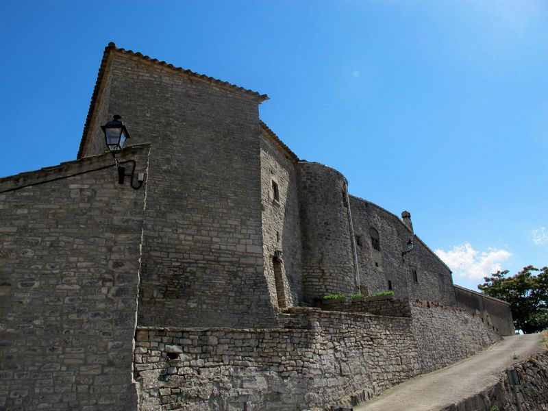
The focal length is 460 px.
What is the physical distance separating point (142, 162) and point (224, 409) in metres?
4.46

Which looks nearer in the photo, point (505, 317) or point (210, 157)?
point (210, 157)

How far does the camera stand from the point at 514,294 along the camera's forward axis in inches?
1508

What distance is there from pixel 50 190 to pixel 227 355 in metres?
4.10

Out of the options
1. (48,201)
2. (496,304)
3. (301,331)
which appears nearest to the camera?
(48,201)

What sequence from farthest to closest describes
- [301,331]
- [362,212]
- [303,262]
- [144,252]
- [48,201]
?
[362,212], [303,262], [144,252], [301,331], [48,201]

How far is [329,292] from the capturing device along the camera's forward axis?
17.1 m

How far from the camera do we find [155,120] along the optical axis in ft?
43.6

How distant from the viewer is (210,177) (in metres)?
13.4

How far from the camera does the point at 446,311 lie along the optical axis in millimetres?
16453

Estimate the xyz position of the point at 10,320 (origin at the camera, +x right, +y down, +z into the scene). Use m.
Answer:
(-3.84, 1.67, 6.69)

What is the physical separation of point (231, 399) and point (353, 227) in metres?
13.3

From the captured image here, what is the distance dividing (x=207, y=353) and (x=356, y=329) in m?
4.57

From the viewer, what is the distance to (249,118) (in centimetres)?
1500

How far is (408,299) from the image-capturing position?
1382 cm

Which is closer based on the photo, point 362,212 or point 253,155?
point 253,155

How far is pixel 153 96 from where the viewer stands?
1352cm

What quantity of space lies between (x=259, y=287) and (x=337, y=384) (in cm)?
375

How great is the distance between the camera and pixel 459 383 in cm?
1099

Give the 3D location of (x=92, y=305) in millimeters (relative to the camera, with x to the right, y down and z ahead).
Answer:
(-2777, 1538, 7027)

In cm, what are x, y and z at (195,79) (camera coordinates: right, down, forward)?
(-246, -397, 1440)

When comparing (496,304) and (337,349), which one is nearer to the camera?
(337,349)

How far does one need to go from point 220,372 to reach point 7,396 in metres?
3.17
